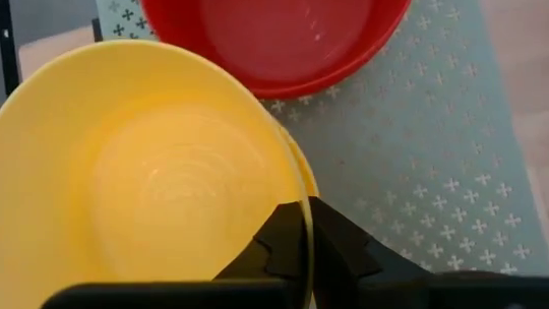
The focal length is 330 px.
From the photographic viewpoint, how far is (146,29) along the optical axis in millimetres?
198

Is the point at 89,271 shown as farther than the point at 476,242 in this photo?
No

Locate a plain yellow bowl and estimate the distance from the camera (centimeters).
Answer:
[132,188], 13.7 centimeters

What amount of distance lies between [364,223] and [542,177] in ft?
0.709

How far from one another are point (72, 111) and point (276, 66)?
10.0 centimetres

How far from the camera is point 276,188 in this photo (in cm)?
12.5

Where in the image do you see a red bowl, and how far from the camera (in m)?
(279, 10), 0.179 m

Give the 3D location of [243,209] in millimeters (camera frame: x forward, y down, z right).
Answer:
(130, 22, -12)

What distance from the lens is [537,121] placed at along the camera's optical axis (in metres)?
0.291

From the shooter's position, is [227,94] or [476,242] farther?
[476,242]

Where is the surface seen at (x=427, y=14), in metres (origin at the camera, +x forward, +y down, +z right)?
(0.177, -0.075, 0.082)

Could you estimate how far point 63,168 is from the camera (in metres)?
0.132

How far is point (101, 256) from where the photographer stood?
0.457ft

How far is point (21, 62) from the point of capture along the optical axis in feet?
1.209

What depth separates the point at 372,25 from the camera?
155 millimetres

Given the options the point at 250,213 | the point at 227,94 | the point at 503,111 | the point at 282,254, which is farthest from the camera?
the point at 503,111

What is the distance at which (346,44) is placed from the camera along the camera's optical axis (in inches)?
6.72

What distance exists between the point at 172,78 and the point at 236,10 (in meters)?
0.086

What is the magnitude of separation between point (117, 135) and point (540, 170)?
1.100 ft
